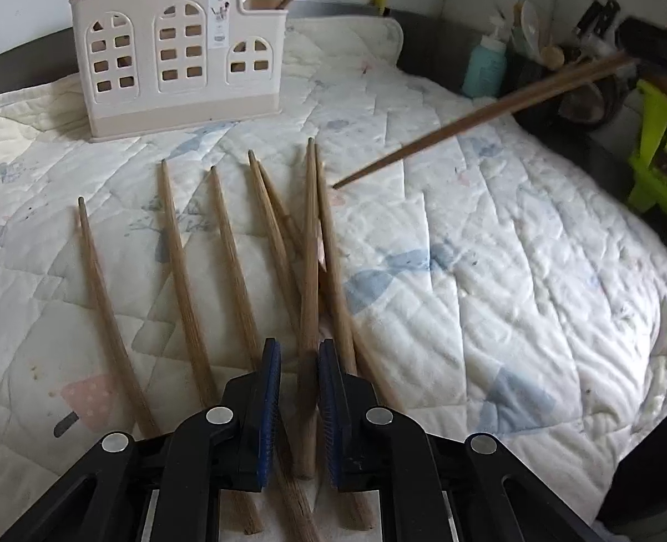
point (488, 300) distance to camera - 179 millimeters
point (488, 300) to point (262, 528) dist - 157 millimeters
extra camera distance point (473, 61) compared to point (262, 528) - 379 millimeters
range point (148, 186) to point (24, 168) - 157 millimeters
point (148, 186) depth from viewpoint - 204 millimeters
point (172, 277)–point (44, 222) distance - 118 millimeters
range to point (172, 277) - 156 millimeters
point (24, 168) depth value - 205 millimeters
